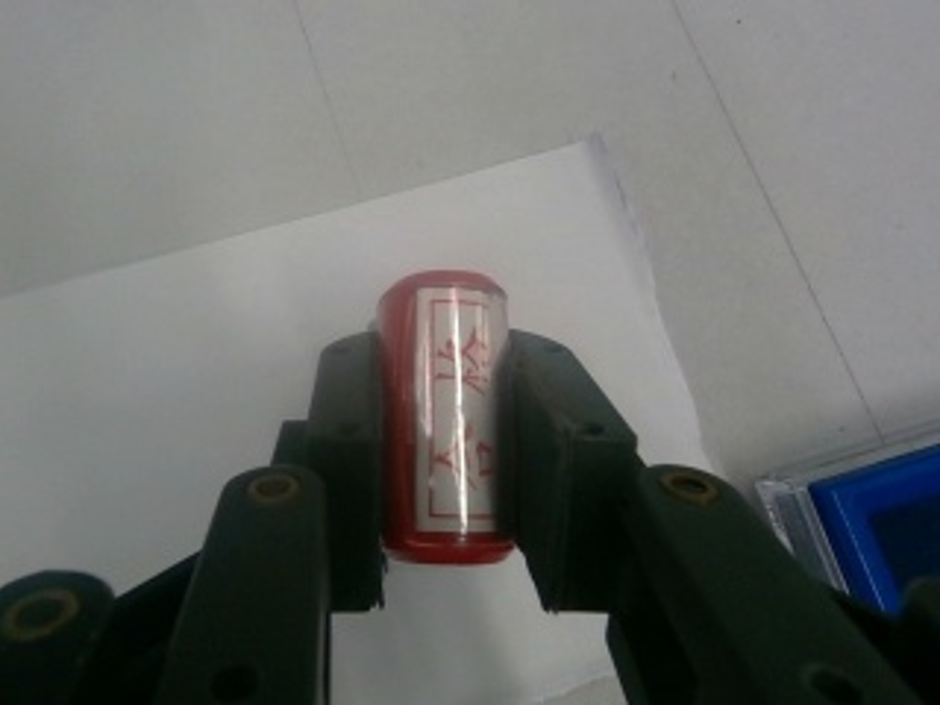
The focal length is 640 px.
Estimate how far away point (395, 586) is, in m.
0.124
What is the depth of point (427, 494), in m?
0.087
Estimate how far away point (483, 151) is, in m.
0.148
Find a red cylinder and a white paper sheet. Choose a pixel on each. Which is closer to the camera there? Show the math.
Red cylinder: at (442, 306), depth ≈ 9.4 cm
White paper sheet: at (118, 380), depth ≈ 13.3 cm
Depths: 9.4 < 13.3
Closer: red cylinder
